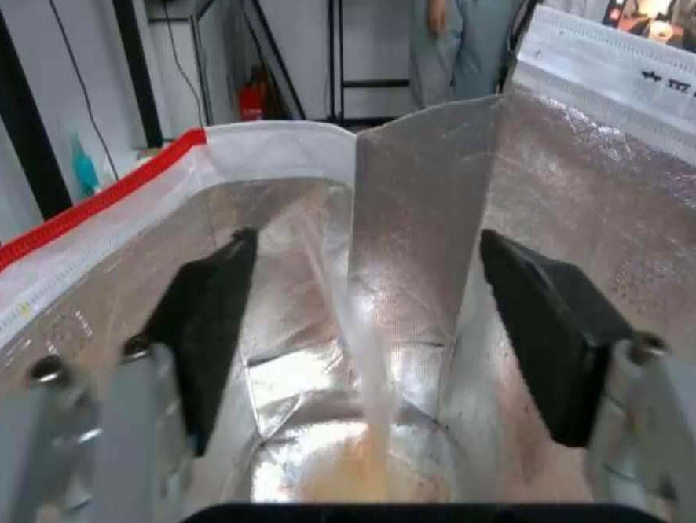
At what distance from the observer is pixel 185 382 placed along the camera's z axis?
78 millimetres

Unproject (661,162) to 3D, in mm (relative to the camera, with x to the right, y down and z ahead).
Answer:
(153, -36, 185)

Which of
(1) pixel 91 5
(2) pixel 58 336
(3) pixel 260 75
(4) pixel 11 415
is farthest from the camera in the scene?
(3) pixel 260 75

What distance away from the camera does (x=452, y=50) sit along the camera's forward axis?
1.85m

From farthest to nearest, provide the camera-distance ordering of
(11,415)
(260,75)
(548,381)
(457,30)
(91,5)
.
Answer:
(260,75), (457,30), (91,5), (548,381), (11,415)

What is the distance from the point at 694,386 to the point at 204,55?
1850mm

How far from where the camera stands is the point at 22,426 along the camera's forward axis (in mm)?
62

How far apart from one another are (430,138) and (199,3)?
1.70 meters

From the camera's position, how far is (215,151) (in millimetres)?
225

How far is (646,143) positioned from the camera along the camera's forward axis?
0.620 feet

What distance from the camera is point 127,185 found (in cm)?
19.9

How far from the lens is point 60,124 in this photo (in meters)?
0.82

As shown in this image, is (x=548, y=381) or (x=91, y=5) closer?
(x=548, y=381)

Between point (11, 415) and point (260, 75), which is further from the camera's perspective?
point (260, 75)

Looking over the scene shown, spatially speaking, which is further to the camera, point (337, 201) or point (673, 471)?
point (337, 201)

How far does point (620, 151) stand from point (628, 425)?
0.17 meters

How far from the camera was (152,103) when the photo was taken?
4.007 feet

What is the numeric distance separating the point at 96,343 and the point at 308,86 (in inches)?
105.07

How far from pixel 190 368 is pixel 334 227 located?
19.3 cm

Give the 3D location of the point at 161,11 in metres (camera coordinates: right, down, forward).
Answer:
(-0.721, -0.725, 1.448)

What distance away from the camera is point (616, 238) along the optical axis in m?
0.21

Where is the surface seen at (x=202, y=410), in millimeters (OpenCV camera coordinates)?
(-31, 24, 82)

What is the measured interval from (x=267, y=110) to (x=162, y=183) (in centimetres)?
249.9
